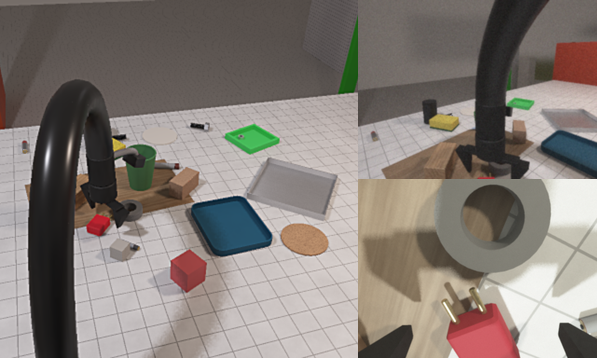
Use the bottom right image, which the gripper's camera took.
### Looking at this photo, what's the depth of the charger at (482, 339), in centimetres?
12.7 centimetres.

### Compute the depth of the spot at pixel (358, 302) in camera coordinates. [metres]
0.143 metres.

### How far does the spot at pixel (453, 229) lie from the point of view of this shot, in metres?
0.105 metres.

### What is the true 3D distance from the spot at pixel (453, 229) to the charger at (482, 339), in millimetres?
68 millimetres.

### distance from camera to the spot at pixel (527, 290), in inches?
5.5 inches.

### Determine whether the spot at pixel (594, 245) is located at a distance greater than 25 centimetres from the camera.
No.

